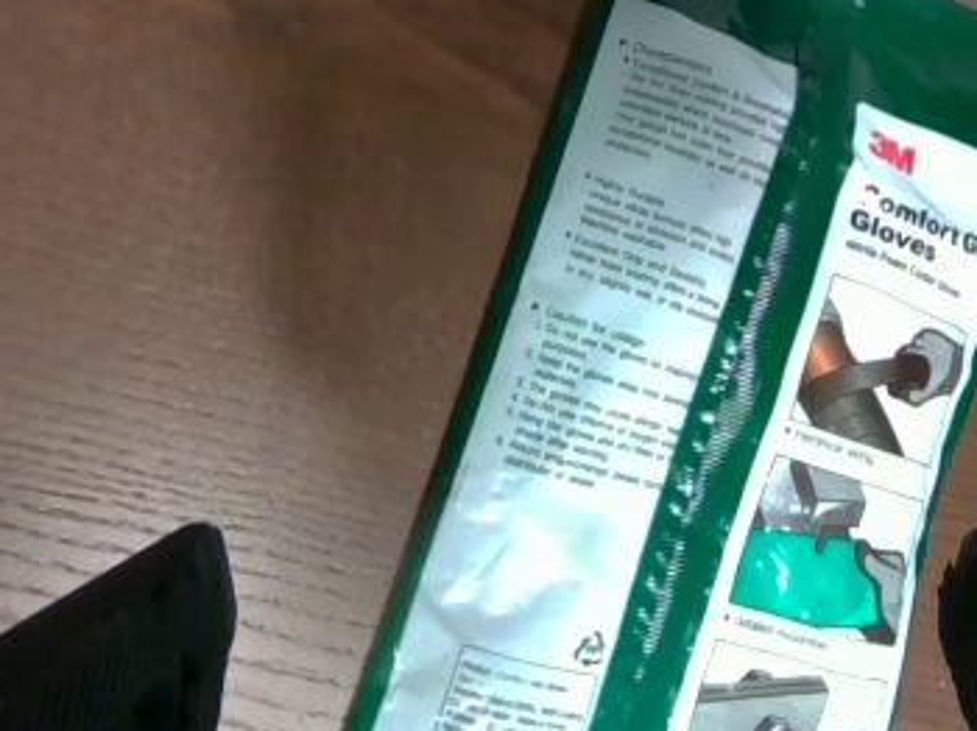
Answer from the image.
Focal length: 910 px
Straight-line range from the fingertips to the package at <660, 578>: 0.132 m.
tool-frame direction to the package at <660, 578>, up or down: Down.
